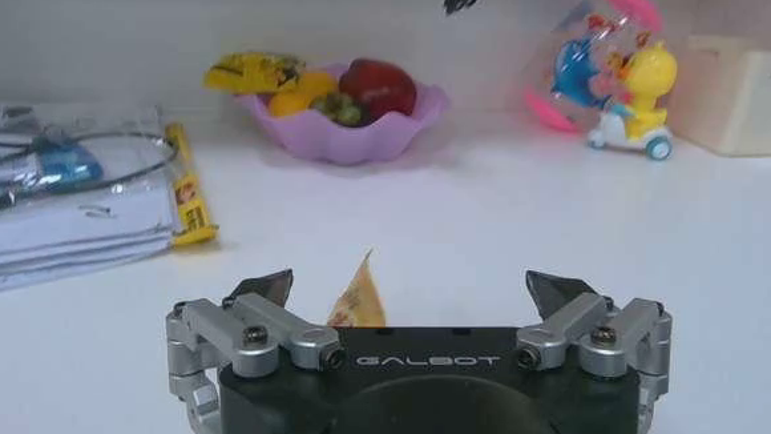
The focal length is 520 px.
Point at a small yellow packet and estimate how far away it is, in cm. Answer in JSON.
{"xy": [250, 72], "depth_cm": 52.0}
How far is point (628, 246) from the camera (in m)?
0.393
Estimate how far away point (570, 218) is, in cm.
43.0
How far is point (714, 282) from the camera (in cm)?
35.5
